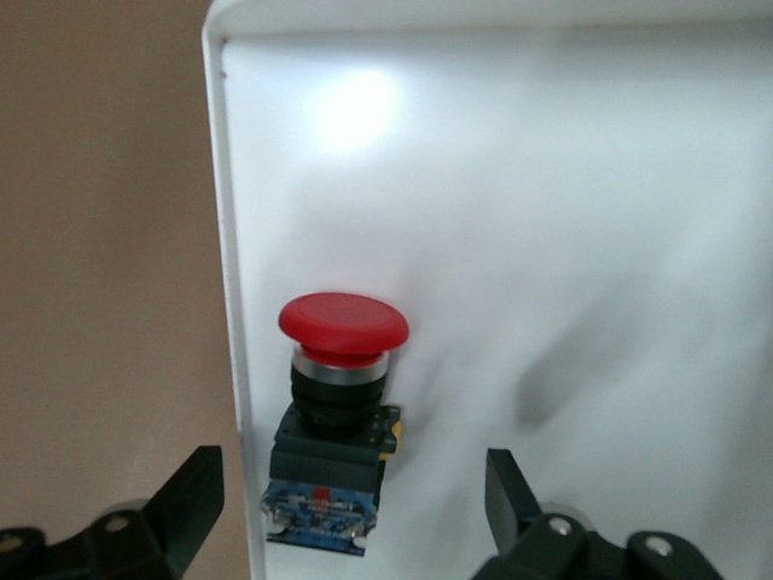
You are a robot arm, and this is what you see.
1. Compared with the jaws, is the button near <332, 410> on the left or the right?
left
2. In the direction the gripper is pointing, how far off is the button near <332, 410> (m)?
~0.016 metres
